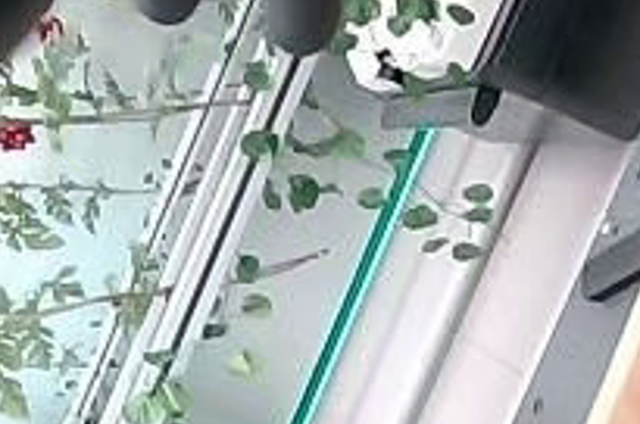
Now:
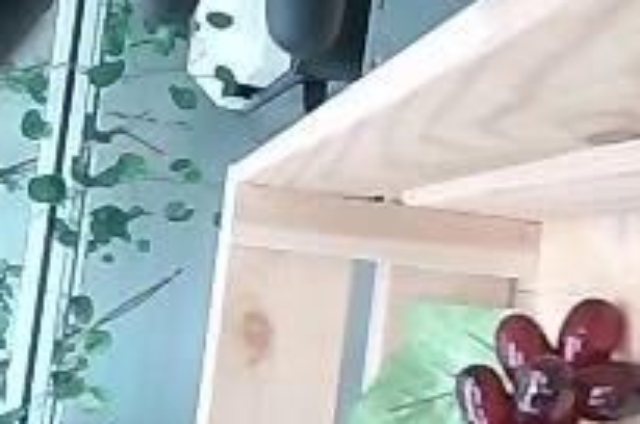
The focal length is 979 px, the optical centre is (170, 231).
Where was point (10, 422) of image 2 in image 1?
[156, 363]
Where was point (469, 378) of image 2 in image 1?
out of view
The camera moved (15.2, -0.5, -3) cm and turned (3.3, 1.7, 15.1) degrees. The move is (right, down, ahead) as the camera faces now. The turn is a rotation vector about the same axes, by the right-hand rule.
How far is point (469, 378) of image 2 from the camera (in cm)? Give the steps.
Same point in image 1: out of view, so can't triangulate
Depth by eye: about 33.1 cm
